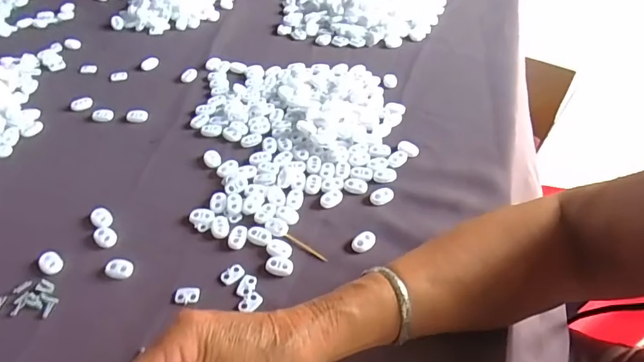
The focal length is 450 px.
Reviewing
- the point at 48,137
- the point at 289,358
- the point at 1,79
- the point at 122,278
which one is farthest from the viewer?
the point at 1,79

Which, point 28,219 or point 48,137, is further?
point 48,137

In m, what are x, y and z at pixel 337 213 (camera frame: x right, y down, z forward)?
(0.015, 0.030, 0.418)

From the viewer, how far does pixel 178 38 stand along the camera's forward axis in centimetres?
63.3

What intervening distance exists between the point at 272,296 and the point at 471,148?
0.874 ft

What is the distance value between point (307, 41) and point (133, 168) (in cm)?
29.9

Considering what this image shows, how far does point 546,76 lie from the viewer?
0.947m

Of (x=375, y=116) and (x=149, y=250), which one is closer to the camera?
(x=149, y=250)

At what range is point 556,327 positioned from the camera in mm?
396

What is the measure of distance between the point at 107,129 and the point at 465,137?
1.314ft

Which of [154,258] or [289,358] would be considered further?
[154,258]

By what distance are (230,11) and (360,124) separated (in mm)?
333

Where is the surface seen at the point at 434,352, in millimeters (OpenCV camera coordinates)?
(82, 125, 327)

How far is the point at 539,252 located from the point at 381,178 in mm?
173

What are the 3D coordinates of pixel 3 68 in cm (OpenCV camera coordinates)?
(-40.2, -14.2, 56.6)

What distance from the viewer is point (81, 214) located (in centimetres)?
42.0

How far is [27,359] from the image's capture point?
32.7cm

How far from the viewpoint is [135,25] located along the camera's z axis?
2.124 ft

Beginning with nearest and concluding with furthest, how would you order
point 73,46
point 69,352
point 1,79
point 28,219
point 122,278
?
point 69,352 < point 122,278 < point 28,219 < point 1,79 < point 73,46

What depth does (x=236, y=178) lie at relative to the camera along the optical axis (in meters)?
0.441

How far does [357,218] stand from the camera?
414 millimetres

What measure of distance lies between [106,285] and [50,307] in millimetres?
43

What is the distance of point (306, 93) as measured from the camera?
0.524 m
